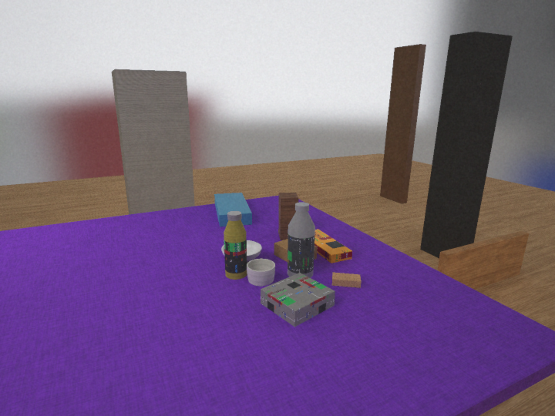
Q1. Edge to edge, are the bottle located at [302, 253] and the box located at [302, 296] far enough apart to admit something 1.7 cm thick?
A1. Yes

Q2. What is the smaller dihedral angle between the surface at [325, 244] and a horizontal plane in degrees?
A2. 1°

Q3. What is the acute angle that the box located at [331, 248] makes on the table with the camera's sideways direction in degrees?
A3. 65°

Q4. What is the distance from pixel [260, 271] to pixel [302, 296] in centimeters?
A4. 12.5 cm

